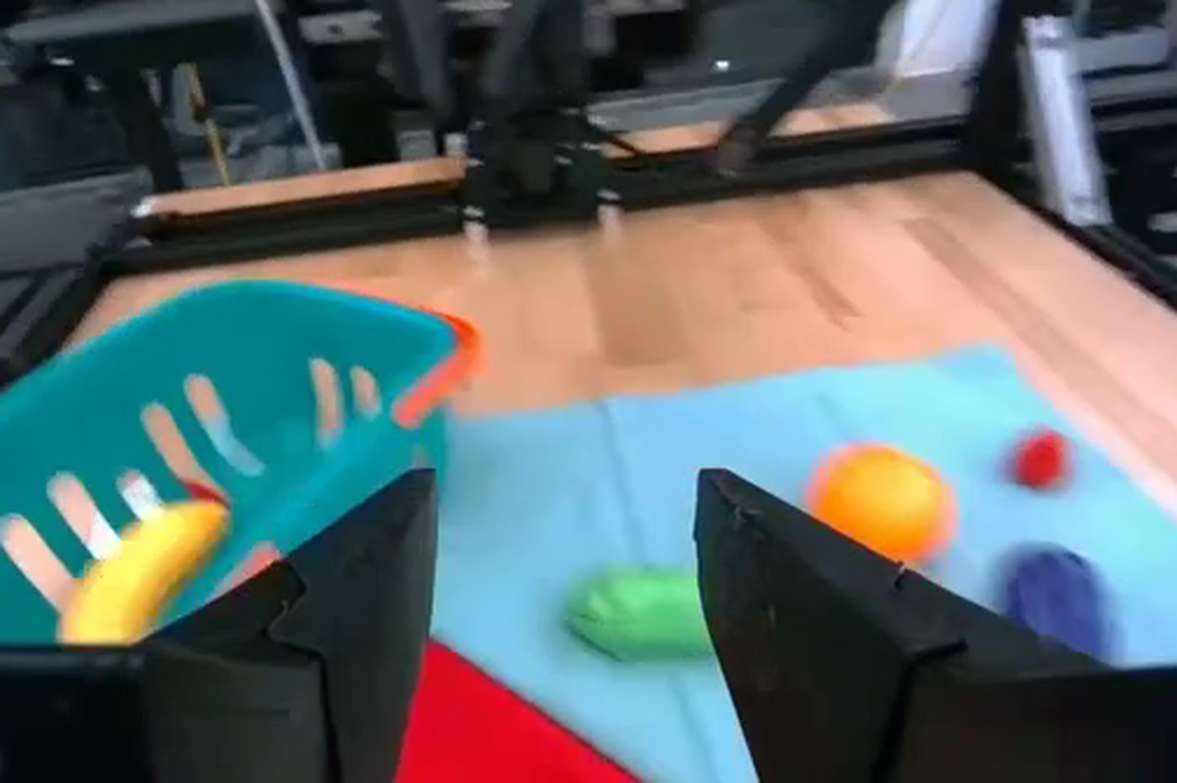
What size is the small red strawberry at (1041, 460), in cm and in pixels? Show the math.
Physical size: about 2.6 cm
Edge pixels: (1041, 429), (1041, 488)
Size in the image = 488 - 429 = 59 px
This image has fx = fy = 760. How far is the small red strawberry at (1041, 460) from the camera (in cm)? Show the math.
Distance from the camera = focal length * physical size / size in the image = 760 * 2.6 / 59 = 33.5 cm
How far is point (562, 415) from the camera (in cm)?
41.2
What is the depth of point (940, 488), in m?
0.306
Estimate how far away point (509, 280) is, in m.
0.544
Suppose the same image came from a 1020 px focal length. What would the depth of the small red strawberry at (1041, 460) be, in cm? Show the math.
Distance from the camera = focal length * physical size / size in the image = 1020 * 2.6 / 59 = 44.9 cm
